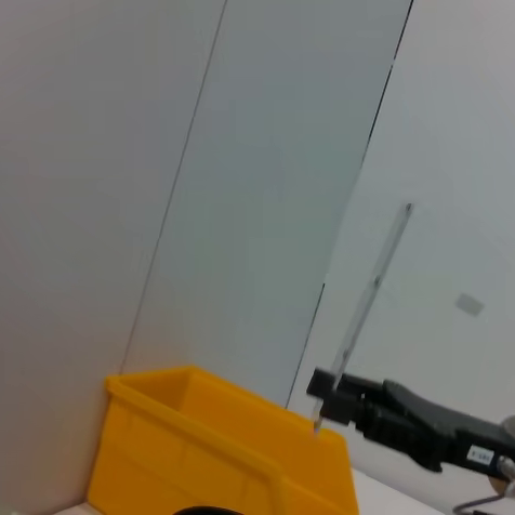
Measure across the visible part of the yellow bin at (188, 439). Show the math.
Actual size ~ 22.1 cm
Opposite edges: (101, 440), (343, 440)
Size in the image = 343 - 101 = 242 px
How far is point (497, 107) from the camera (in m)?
0.867
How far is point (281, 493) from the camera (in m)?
0.502
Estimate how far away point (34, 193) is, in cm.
45.5
